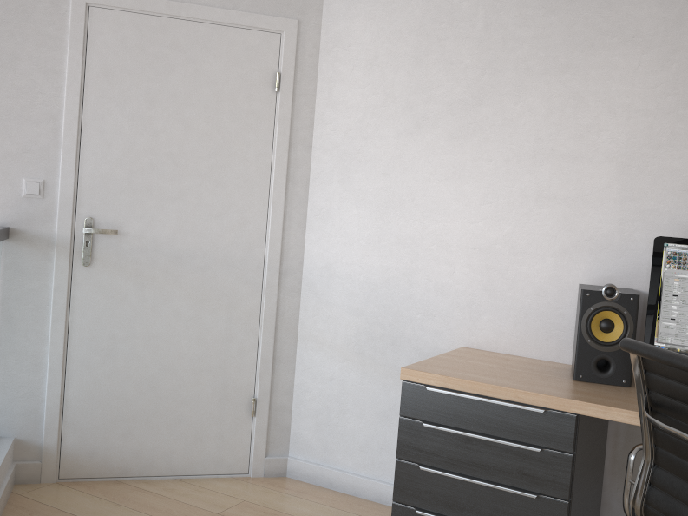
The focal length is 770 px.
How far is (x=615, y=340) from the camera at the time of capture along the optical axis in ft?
8.75

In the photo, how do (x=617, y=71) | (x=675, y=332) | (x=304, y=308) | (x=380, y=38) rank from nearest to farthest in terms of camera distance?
(x=675, y=332), (x=617, y=71), (x=380, y=38), (x=304, y=308)

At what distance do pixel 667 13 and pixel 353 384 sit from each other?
201 centimetres

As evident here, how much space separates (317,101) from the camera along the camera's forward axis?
11.7 feet

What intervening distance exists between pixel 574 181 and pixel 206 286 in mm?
1677

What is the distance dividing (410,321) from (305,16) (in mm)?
1480

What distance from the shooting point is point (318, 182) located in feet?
11.7

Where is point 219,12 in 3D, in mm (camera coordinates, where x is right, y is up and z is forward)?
(-552, 1093, 3427)

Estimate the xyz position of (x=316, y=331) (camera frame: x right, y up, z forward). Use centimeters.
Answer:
(-13, -34, 360)

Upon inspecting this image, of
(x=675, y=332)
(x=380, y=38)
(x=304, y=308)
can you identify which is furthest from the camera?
(x=304, y=308)

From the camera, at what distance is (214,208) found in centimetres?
351

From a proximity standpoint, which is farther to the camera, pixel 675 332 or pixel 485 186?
pixel 485 186

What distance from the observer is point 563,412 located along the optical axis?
2444 millimetres

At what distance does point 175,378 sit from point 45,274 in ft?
2.37

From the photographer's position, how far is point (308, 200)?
11.8 feet

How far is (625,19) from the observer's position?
2.87 m

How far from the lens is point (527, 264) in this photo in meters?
3.09

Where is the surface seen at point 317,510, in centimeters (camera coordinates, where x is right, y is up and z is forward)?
(-11, -107, 332)

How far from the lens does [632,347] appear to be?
211 centimetres

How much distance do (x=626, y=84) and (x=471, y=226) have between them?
2.71 feet

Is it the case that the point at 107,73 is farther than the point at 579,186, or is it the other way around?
the point at 107,73

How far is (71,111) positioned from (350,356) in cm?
161

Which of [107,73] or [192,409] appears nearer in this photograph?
[107,73]
